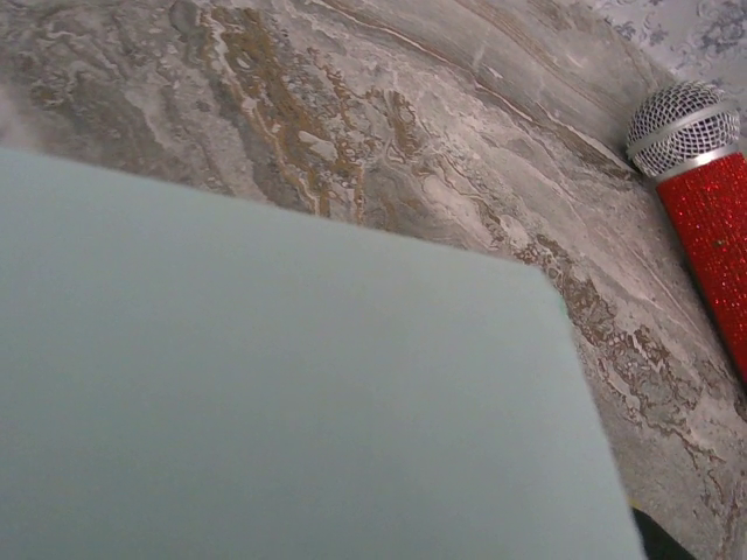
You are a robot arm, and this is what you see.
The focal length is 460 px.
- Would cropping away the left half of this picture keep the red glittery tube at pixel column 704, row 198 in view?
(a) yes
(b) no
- a
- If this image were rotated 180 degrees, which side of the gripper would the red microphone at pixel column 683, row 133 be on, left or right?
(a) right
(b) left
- b
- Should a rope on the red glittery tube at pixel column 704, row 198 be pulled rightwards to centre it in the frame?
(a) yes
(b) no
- b
